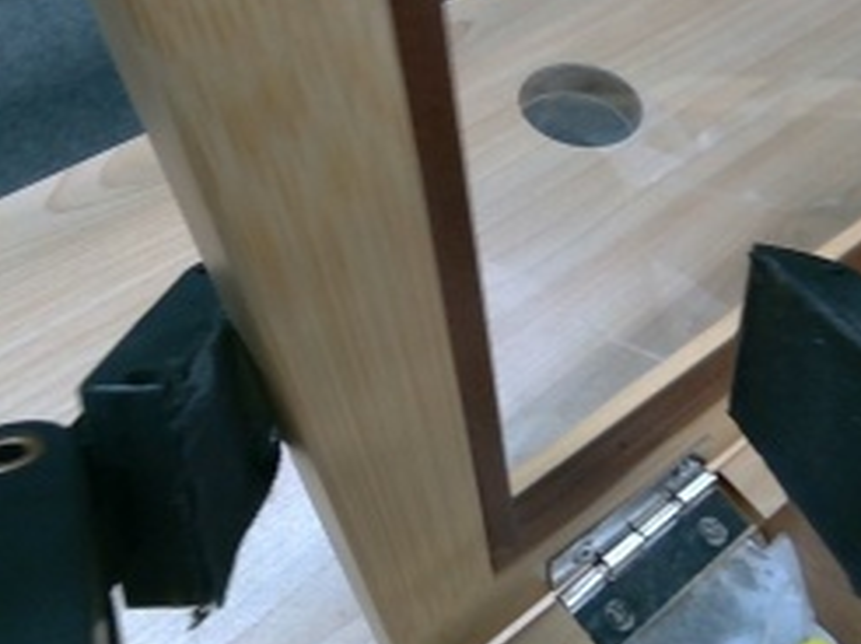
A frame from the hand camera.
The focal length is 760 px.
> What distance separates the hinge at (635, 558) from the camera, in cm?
The hinge at (635, 558) sits about 13.1 cm away.
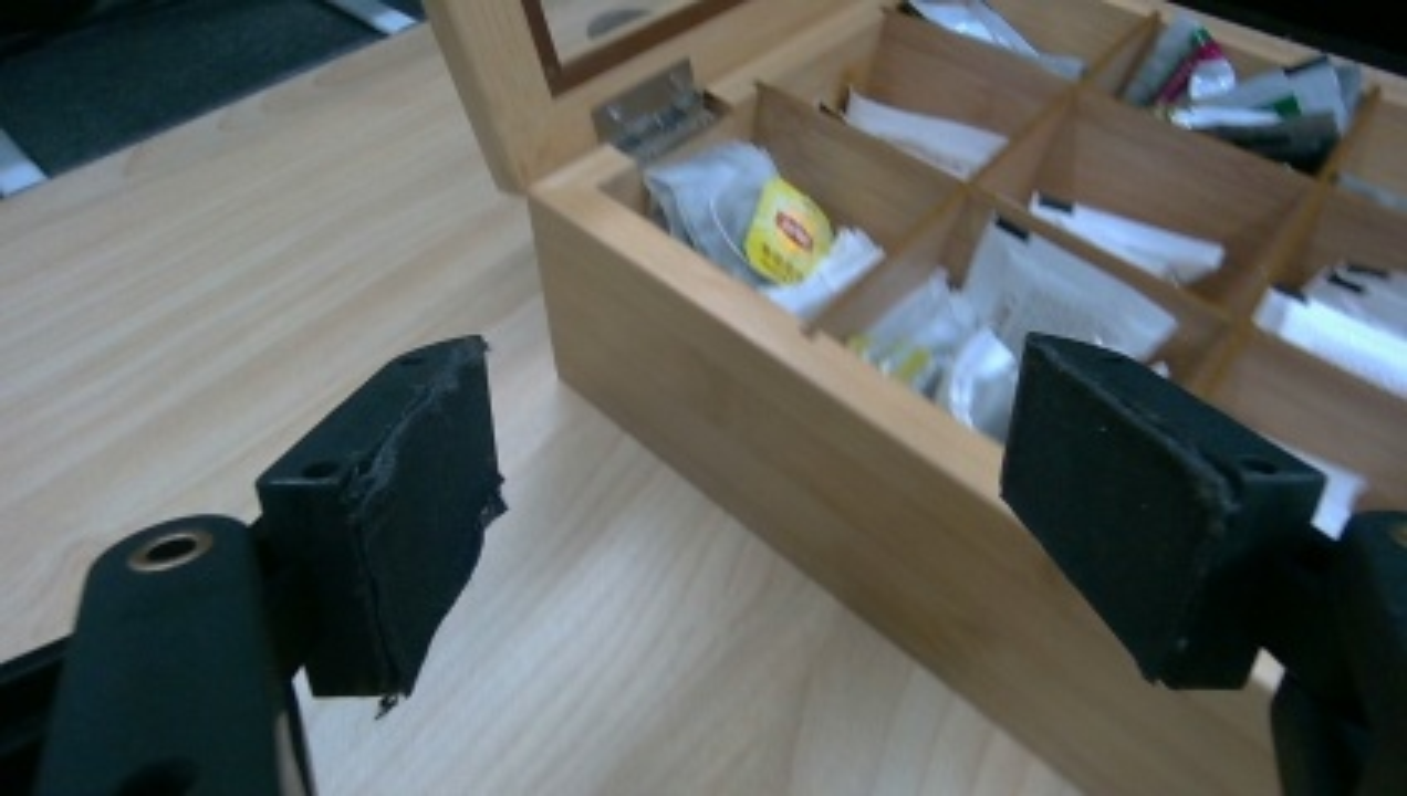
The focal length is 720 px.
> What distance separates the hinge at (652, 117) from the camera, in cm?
The hinge at (652, 117) sits about 19.9 cm away.
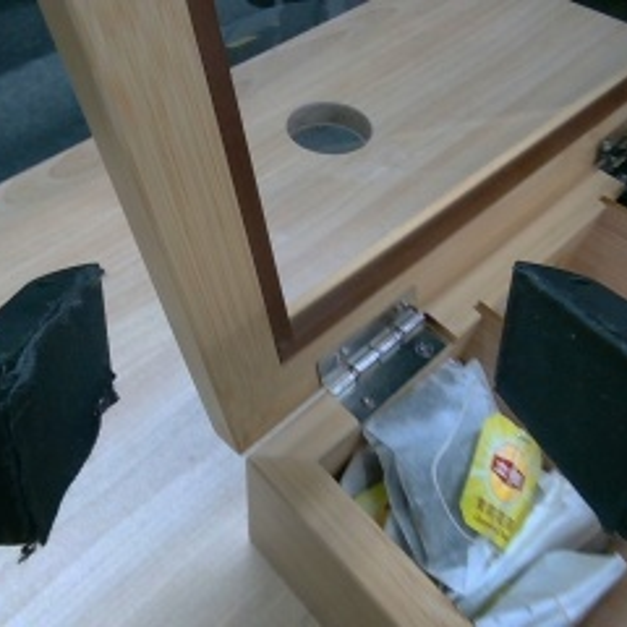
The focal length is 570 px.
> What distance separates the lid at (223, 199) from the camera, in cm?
The lid at (223, 199) sits about 10.6 cm away.
